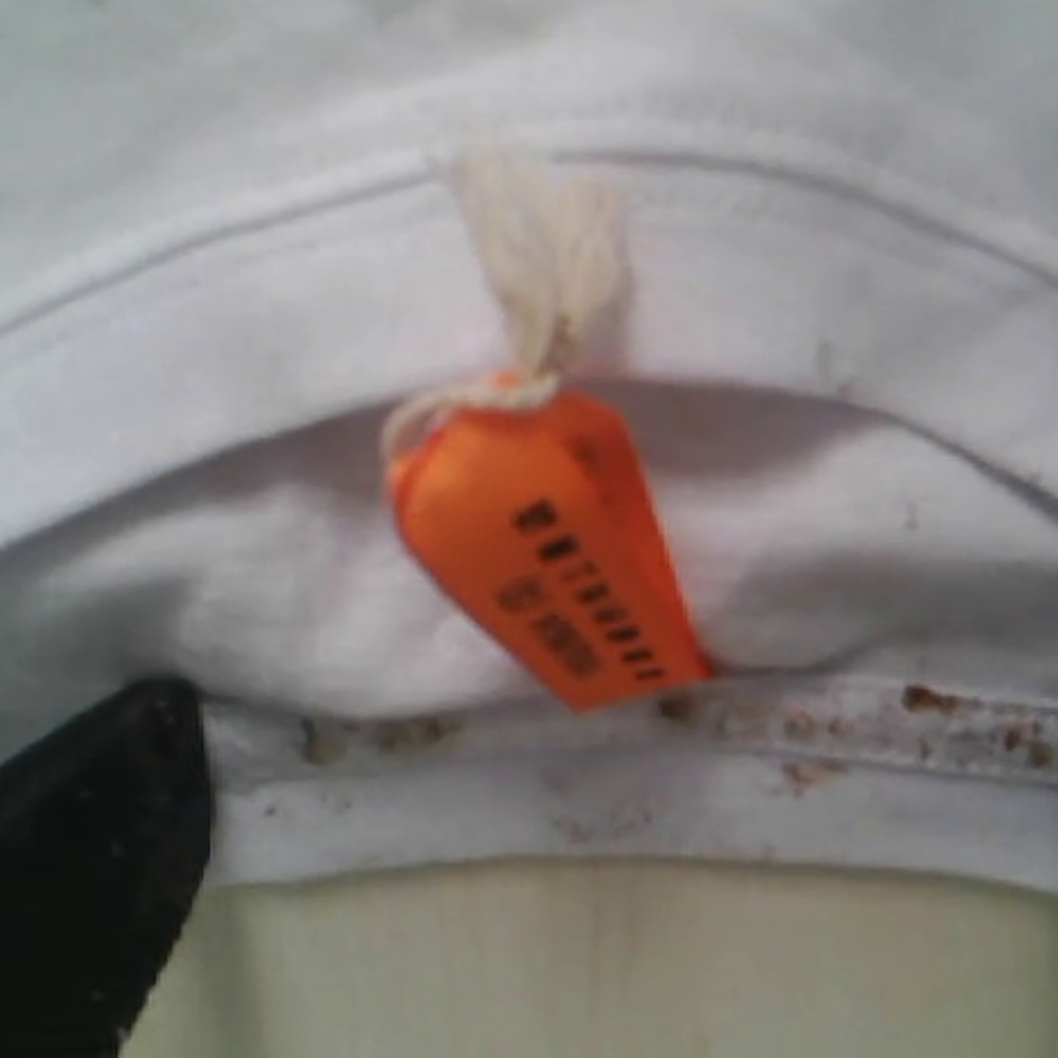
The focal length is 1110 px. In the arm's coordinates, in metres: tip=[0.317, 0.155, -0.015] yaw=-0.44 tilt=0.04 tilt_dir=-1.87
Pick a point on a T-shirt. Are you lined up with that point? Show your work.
T-shirt: at (980, 362)
Spot straight below the gripper: (650, 750)
Offset right in the image ≈ 0.026 m
Offset up in the image ≈ 0.048 m
Image right, in the arm's axes = (cos(yaw), sin(yaw)) = (cos(-0.44), sin(-0.44)) = (0.905, -0.426)
Image up, in the arm's axes = (-sin(yaw), cos(yaw)) = (0.426, 0.905)
Move = offset right × image right + offset up × image up = 0.026 × (0.905, -0.426) + 0.048 × (0.426, 0.905) = (0.044, 0.032) m
New position = tip + move = (0.317, 0.155) + (0.044, 0.032) = (0.361, 0.187) m
Length of the move = √(0.044² + 0.032²) = 0.054 m
Lined up (within 0.02 m)? 0.054 ≥ 0.02, so no
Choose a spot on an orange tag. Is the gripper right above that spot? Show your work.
Orange tag: at (536, 582)
Spot straight below the gripper: (650, 750)
Offset right in the image ≈ -0.010 m
Offset up in the image ≈ 0.031 m
Image right, in the arm's axes = (cos(yaw), sin(yaw)) = (cos(-0.44), sin(-0.44)) = (0.905, -0.426)
Image up, in the arm's axes = (-sin(yaw), cos(yaw)) = (0.426, 0.905)
Move = offset right × image right + offset up × image up = -0.010 × (0.905, -0.426) + 0.031 × (0.426, 0.905) = (0.004, 0.032) m
New position = tip + move = (0.317, 0.155) + (0.004, 0.032) = (0.321, 0.187) m
Length of the move = √(0.004² + 0.032²) = 0.032 m
Lined up (within 0.02 m)? 0.032 ≥ 0.02, so no
